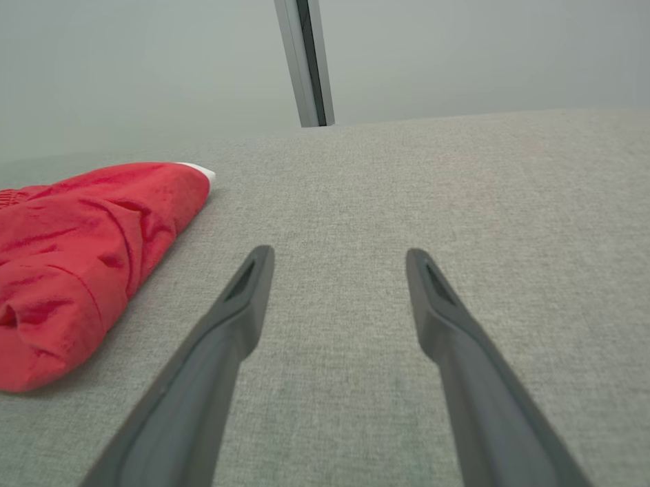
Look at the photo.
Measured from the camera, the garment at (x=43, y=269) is 16.9 cm away.
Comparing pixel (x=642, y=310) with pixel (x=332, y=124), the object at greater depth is pixel (x=332, y=124).
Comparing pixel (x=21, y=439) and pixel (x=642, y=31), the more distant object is pixel (x=642, y=31).
